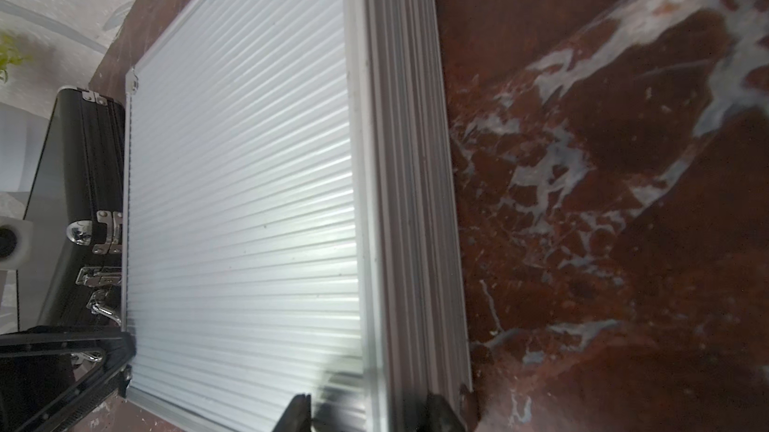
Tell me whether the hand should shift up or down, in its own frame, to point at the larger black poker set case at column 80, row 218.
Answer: Down
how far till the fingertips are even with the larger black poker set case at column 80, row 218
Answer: 194mm
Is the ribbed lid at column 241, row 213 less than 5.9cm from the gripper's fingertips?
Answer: No
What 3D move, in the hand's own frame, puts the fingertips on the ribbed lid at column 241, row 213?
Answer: Left 53mm; up 33mm; forward 61mm
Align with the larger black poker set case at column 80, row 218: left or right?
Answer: Left
